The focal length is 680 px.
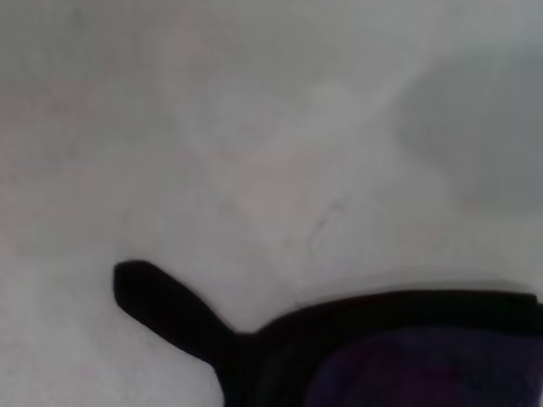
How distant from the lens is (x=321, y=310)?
0.26 meters

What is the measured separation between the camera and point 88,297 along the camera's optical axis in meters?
0.26

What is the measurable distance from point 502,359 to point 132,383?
136 millimetres

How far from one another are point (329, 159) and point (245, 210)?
0.04 m

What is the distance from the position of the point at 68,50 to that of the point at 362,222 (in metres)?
0.13

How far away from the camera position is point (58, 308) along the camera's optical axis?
25.6 cm

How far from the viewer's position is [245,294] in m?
0.26

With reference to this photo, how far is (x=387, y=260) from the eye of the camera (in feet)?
0.88

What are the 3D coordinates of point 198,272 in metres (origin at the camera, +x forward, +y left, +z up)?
(0.261, 0.028, -0.026)

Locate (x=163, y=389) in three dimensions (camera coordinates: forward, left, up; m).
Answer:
(0.257, 0.041, -0.070)

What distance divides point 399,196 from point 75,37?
0.14m

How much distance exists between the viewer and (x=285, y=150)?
0.27 meters

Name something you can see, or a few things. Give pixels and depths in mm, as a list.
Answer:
- rag [413,396]: 242 mm

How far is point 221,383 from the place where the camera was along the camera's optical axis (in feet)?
0.84

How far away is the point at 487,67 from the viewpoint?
0.28 m
